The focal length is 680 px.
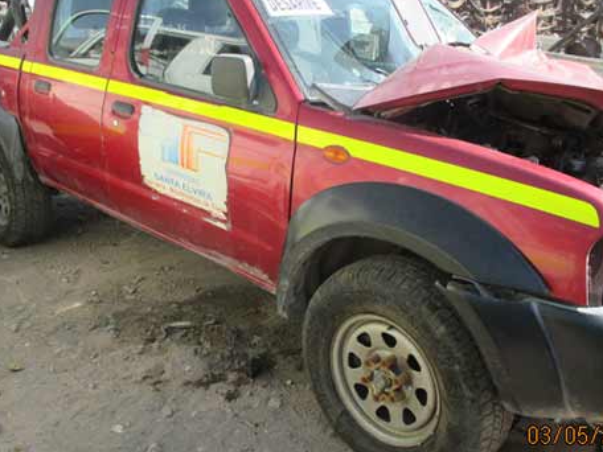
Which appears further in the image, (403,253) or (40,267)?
(40,267)

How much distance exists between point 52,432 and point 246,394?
2.75 feet

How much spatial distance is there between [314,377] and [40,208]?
2.61 m

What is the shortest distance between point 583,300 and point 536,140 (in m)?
0.92

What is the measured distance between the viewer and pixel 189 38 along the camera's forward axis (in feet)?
10.5

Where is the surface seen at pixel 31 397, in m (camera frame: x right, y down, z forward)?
(-1.23, 0.78, 3.11)

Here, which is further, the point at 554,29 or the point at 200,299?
the point at 554,29

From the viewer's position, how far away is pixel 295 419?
2966 millimetres

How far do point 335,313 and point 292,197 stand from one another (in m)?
0.49

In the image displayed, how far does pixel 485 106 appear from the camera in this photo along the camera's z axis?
2.76 meters

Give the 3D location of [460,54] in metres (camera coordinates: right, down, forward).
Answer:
(0.58, -0.63, 2.50)

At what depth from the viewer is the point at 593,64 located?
6.63 metres

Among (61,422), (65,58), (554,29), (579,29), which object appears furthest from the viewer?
(554,29)

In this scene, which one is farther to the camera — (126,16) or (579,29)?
(579,29)

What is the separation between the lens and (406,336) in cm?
244

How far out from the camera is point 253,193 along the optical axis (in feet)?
9.41

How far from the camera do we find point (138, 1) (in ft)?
11.2

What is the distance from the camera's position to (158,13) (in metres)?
3.34

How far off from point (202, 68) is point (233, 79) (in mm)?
425

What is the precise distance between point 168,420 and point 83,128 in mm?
1664

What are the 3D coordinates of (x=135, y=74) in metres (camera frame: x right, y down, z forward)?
(-0.82, -0.75, 3.40)

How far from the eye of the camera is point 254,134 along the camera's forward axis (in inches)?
111

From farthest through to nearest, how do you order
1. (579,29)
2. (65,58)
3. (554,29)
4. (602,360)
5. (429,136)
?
(554,29) > (579,29) > (65,58) > (429,136) > (602,360)
